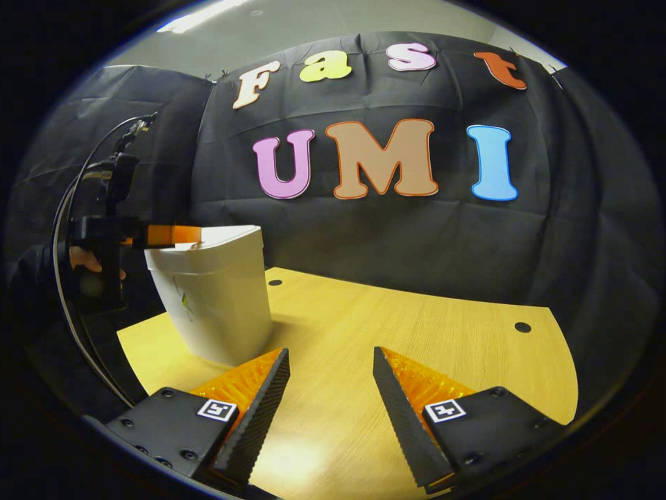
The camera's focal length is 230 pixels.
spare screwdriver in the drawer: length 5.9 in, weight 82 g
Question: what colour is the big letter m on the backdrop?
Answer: brown with an orange edge

Question: Camera distance of the white desktop bin at (214,298), in m?
Answer: 0.312 m

Question: For this image, determine the depth of the wooden table at (446,347). Use m.
Answer: 0.411 m

Question: checking depth order, the surface at (195,246) or the surface at (234,415) nearer the camera?
Answer: the surface at (234,415)

Question: Figure out whether the surface at (254,260) or the surface at (149,313) is nearer the camera.
Answer: the surface at (254,260)

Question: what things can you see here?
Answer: there's a bin on a table, a gripper with two jaws, another gripper-like device at the left, and big letters on a dark cloth backdrop.

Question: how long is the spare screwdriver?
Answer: the spare screwdriver is 5.9 in long.

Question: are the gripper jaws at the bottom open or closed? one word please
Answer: open

